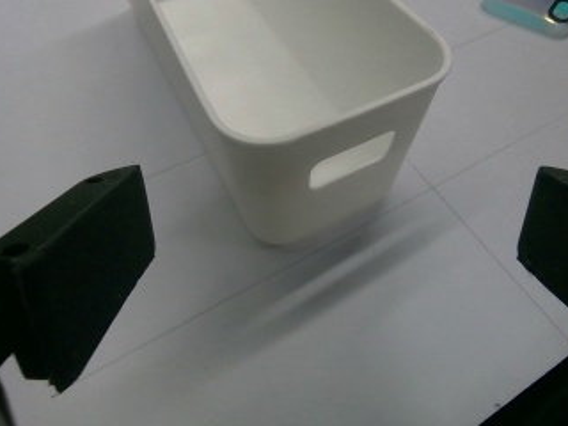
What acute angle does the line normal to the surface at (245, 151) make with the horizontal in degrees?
4 degrees
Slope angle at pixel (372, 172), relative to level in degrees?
87 degrees
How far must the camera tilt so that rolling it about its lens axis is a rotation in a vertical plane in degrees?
60 degrees
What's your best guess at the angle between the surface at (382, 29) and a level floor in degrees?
89 degrees
